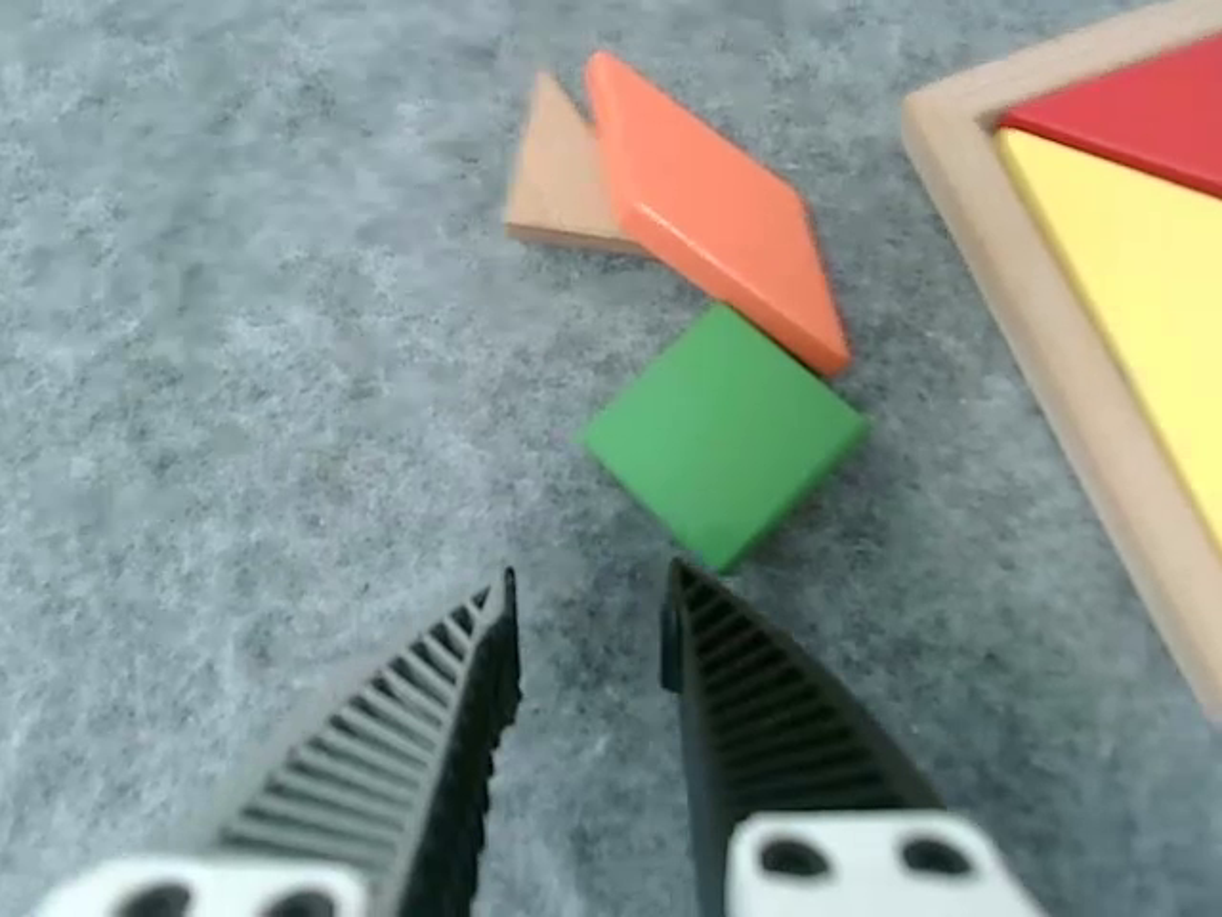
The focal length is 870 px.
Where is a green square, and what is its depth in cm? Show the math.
Location: (722, 434)
Opposite edges: (648, 509), (795, 362)
Size in pixels = √((795 − 648)² + (509 − 362)²) = 208 px
Actual size ≈ 3.4 cm
Distance from the camera = focal length × actual size ÷ size in pixels = 870 × 3.4 ÷ 208 = 14.2 cm
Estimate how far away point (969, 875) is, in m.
0.072
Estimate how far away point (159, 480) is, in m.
0.161
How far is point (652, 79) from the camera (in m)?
0.165
